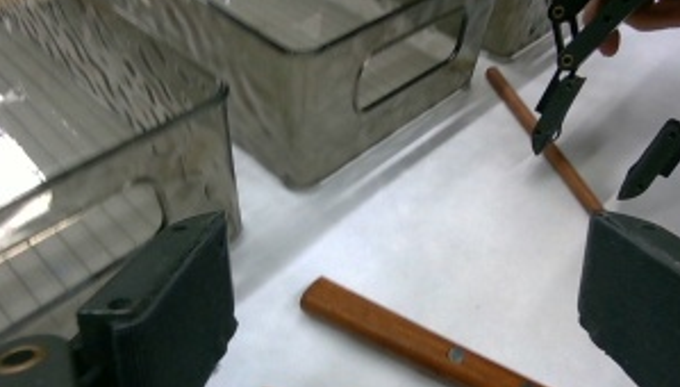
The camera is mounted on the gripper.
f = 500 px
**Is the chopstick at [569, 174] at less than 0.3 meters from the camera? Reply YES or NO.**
YES.

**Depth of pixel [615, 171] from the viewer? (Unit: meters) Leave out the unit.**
0.265

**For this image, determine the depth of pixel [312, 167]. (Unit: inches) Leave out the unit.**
9.2

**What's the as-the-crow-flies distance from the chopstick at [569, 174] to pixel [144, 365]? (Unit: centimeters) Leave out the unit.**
24.3

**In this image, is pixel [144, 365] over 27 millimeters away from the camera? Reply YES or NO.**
YES.

